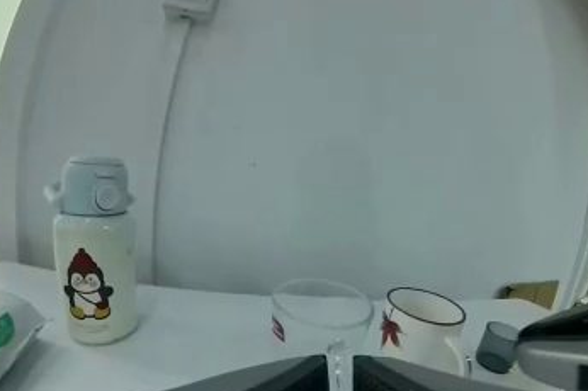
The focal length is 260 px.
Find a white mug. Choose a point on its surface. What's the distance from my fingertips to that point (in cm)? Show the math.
Where the fingertips would meet: at (349, 352), depth ≈ 11.0 cm
White mug: at (420, 320), depth ≈ 19.7 cm
Ahead = object depth − fingertip depth = 19.7 − 11.0 = 8.7 cm
Right of the fingertips ≈ 6.4 cm
Down from the fingertips ≈ 1.6 cm
Total distance = √(ahead² + right² + down²) = √(8.7² + 6.4² + 1.6²) = 10.9 cm
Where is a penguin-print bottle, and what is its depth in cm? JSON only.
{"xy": [92, 226], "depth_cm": 17.8}
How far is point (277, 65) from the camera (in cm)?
42.1
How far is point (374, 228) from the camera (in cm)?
56.8
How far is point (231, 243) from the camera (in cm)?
46.7
